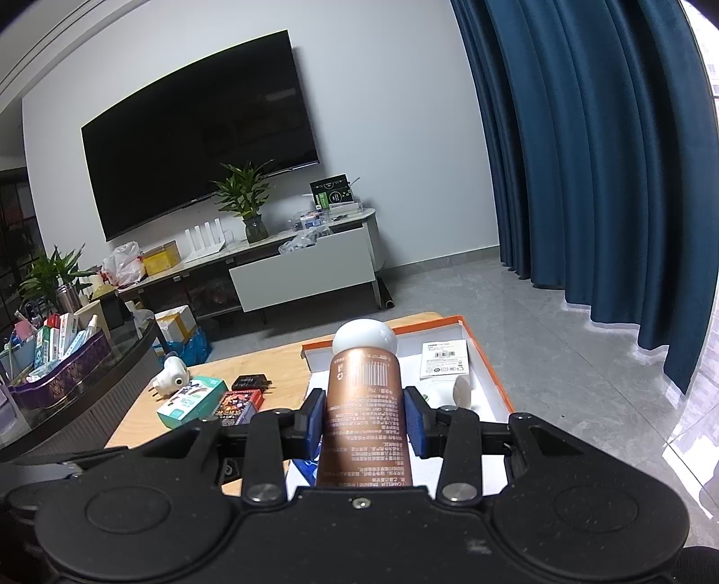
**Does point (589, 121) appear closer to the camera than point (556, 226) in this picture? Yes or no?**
yes

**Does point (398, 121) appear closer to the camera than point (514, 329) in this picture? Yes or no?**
no

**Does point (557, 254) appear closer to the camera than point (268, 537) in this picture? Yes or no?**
no

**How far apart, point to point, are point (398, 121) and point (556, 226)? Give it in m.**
1.0

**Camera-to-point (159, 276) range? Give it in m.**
1.5

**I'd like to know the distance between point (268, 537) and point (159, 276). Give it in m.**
1.8

